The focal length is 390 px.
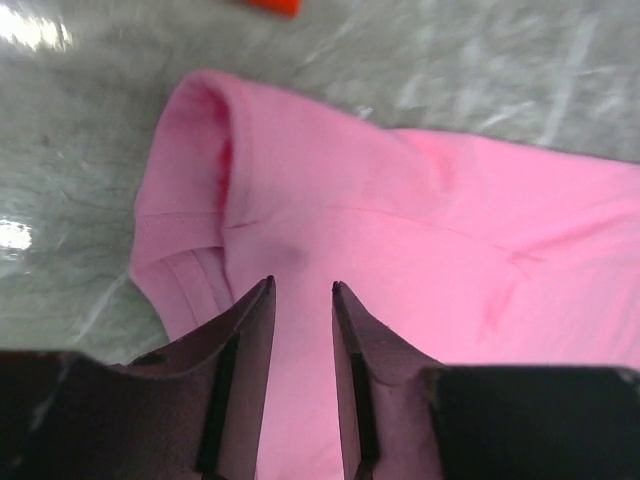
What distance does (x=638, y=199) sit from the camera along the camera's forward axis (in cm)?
32.6

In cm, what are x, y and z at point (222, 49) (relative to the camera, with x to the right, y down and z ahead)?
(-3.6, -7.3, 14.7)

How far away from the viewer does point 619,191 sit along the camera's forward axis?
30.7 centimetres

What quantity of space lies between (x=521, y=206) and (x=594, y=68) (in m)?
0.10

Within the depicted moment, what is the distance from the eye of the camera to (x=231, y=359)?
78 mm

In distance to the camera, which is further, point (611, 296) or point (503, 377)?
point (611, 296)

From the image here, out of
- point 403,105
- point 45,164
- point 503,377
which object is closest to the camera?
point 503,377

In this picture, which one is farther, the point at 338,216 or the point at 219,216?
the point at 338,216

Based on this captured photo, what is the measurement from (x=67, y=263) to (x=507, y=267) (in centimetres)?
26.6

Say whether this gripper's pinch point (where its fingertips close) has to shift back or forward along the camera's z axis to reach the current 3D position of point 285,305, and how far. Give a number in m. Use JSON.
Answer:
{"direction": "forward", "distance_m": 0.051}

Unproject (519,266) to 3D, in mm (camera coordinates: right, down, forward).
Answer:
(148, 18, 286)

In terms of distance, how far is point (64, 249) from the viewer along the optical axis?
0.477 feet

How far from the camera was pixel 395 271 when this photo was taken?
231 millimetres

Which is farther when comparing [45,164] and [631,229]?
[631,229]

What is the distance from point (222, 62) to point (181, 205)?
0.187ft

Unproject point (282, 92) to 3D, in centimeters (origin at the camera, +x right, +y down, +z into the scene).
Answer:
(-1.5, -6.1, 15.9)

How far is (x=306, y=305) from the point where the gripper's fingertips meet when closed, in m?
0.06

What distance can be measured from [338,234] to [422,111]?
0.08 metres

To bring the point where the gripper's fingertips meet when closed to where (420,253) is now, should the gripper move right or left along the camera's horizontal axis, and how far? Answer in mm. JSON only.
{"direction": "right", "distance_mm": 67}

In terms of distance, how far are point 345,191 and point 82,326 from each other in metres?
0.13

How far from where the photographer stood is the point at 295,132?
6.40 inches

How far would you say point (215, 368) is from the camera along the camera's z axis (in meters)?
0.07

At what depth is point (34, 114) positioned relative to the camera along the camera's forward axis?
12.8cm

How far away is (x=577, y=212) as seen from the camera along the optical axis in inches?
11.46

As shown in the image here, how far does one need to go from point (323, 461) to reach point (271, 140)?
21.6 cm

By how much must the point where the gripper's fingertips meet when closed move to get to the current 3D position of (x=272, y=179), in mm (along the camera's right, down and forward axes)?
(-13, -44, 13)

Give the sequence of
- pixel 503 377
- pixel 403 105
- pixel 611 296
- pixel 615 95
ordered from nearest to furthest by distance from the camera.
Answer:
pixel 503 377 → pixel 403 105 → pixel 615 95 → pixel 611 296
